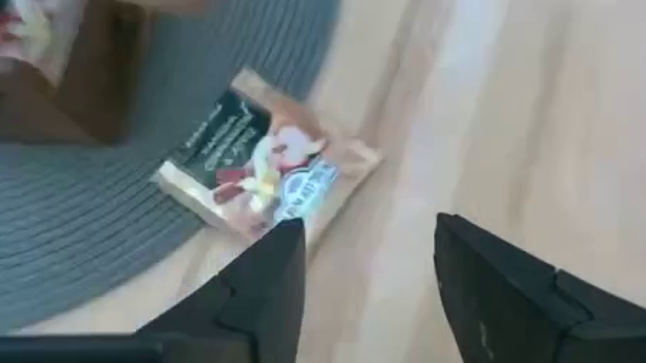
How far should the jaws open to grab the beige packet near (267,168)?
(a) 3.1 inches (b) 5.7 inches
(a)
